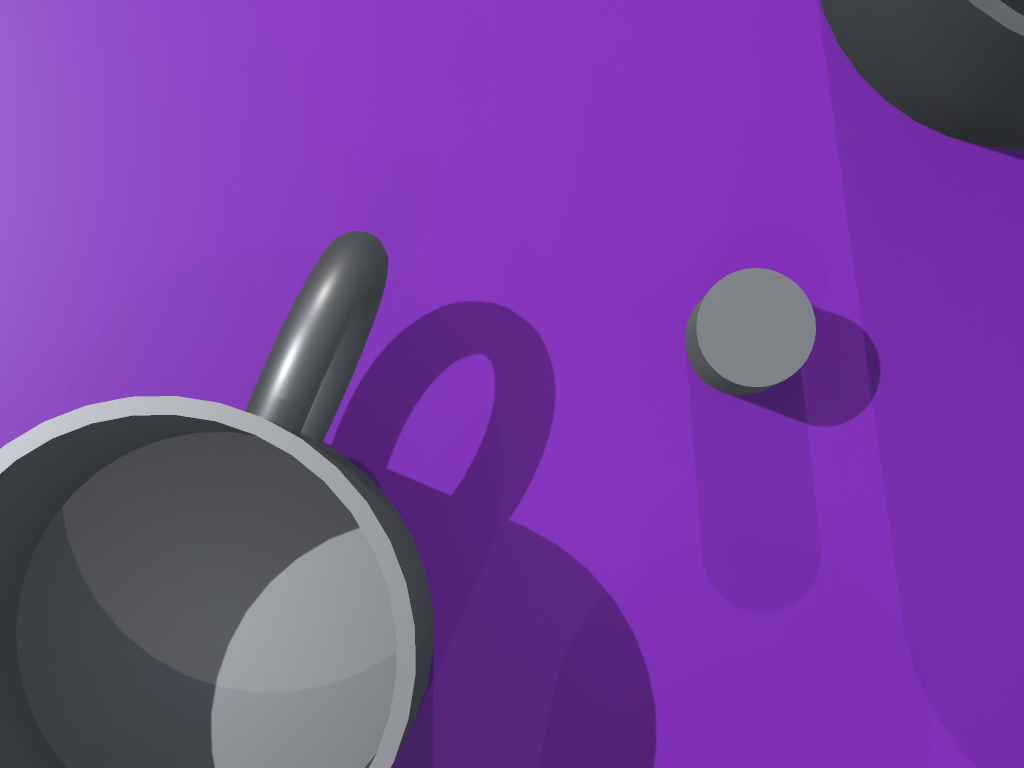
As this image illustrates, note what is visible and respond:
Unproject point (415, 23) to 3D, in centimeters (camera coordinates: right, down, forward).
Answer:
(-1.9, -7.0, 45.0)

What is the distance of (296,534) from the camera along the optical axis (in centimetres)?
44.1

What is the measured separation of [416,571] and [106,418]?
7.0cm

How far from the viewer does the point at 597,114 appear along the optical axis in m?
0.449

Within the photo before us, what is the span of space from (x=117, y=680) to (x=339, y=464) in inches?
3.20

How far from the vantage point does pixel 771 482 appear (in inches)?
17.53

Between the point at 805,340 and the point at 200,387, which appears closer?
the point at 805,340

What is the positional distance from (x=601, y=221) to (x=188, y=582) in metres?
0.105

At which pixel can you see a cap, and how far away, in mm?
(750, 331), 418 mm

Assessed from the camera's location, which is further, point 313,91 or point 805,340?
point 313,91

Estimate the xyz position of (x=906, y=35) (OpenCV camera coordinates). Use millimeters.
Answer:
(69, -61, 405)

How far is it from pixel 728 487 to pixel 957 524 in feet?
0.146

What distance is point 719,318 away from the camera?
16.48 inches

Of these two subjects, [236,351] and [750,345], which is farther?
[236,351]

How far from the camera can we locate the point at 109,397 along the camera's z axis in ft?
1.464

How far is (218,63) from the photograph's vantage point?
450 mm

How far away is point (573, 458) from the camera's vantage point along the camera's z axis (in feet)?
1.462

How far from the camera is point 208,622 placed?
17.31 inches
